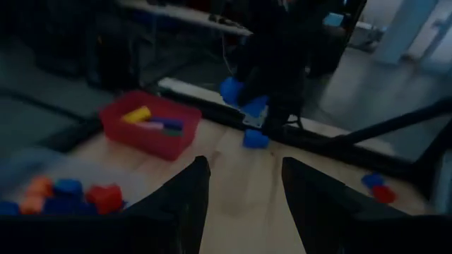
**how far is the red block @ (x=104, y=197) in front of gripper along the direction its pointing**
approximately 0.157 m

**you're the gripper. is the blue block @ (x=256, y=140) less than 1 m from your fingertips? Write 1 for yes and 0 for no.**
1

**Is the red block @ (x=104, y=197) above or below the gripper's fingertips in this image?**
below

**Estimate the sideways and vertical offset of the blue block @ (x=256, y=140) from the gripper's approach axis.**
right 0.057 m, down 0.157 m

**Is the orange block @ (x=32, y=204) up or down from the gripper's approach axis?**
down

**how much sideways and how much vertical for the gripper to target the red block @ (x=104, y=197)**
left 0.176 m, down 0.134 m

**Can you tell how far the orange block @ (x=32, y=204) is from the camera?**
approximately 0.297 m

